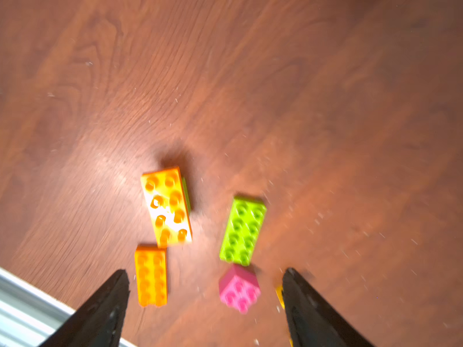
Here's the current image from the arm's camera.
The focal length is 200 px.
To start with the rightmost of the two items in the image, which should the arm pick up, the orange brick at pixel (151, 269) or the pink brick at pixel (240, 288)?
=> the pink brick
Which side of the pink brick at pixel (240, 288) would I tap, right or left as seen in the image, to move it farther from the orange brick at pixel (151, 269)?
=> left
